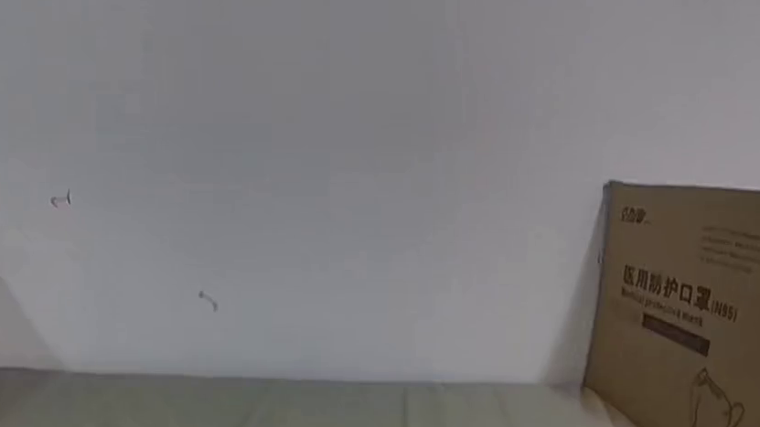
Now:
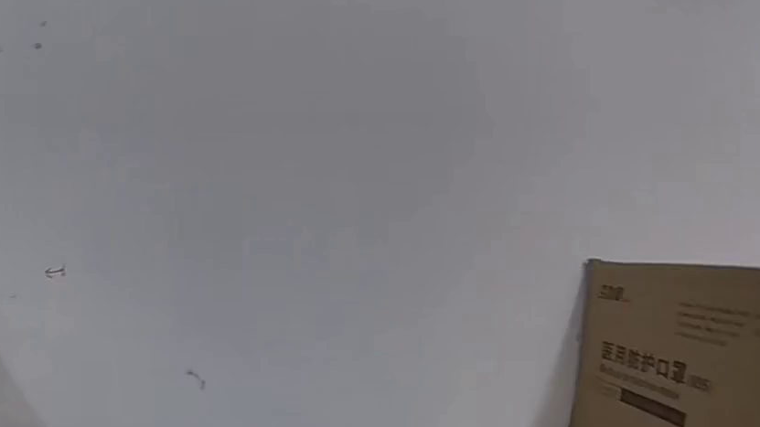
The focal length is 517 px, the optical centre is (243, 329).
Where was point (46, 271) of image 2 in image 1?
[52, 198]
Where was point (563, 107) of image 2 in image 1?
[583, 24]
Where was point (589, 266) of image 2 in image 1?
[609, 188]
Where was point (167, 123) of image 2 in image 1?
[170, 42]
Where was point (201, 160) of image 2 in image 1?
[207, 78]
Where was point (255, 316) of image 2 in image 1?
[267, 236]
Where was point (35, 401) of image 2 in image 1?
[46, 332]
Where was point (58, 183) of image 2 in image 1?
[60, 109]
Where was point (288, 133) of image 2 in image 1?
[296, 48]
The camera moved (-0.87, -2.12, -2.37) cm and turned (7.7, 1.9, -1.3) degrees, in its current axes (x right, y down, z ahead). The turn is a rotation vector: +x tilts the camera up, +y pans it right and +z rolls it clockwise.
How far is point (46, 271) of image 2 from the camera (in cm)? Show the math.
In image 1: (52, 198)
Lens distortion: too large to triangulate
Estimated depth ≈ 111.0 cm
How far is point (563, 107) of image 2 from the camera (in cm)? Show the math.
In image 1: (583, 24)
Lens distortion: too large to triangulate
Estimated depth ≈ 102.6 cm
